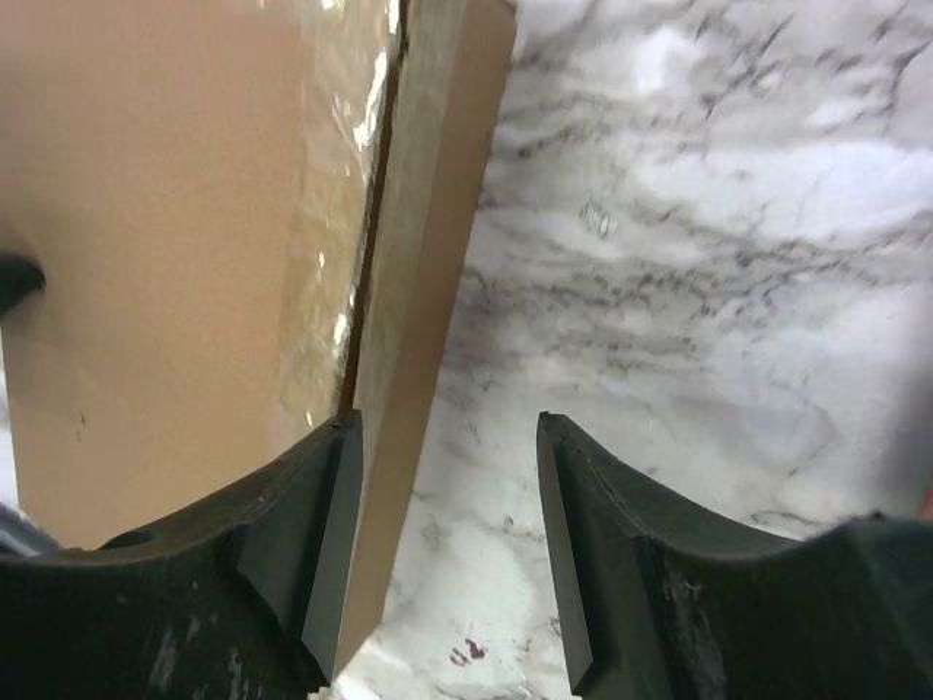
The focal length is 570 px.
The left/right displacement of the cardboard box at pixel <201, 225> relative to the tool tip is 2.9 inches to the left.
The range from the camera to the cardboard box at pixel <201, 225> is 6.7 inches.
